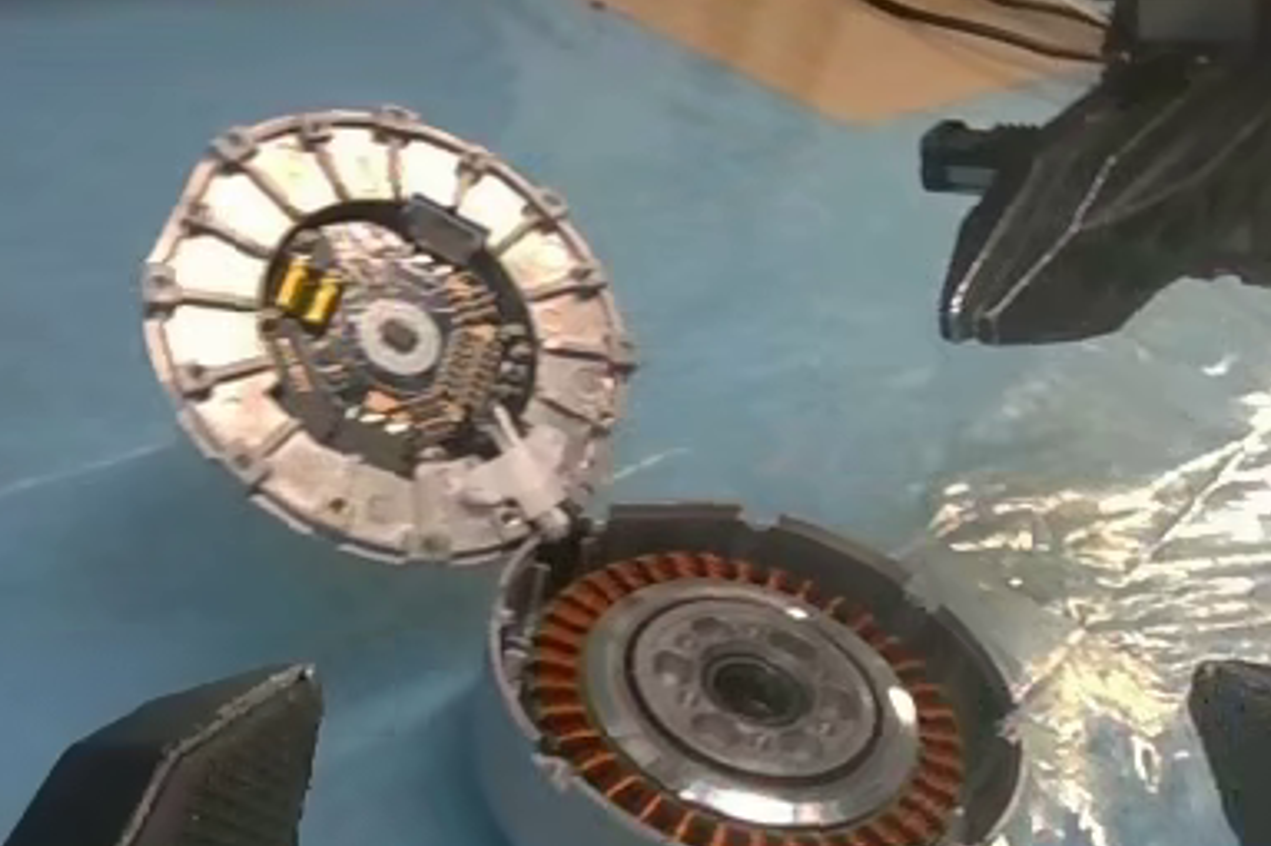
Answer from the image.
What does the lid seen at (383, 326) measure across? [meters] That'd be about 0.089 m.
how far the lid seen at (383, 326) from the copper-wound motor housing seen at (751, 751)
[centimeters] I'd say 10.4 cm.
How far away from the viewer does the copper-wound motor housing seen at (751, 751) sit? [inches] About 8.6 in.
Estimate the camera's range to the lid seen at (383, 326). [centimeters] It's 24.2 cm away.
